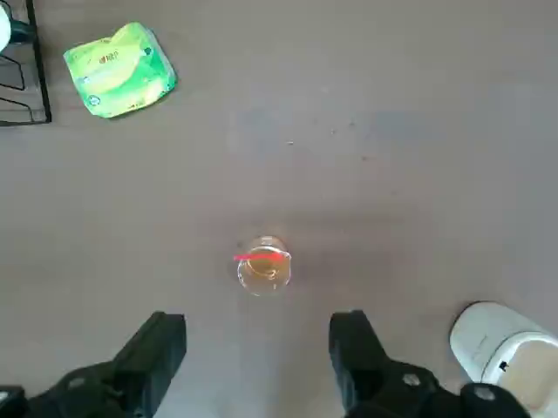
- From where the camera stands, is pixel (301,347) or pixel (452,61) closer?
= pixel (452,61)
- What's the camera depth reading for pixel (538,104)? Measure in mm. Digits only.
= 540
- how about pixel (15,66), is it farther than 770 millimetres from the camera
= nope
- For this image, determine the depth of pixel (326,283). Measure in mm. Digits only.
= 597
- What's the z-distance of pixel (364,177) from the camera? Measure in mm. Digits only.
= 565
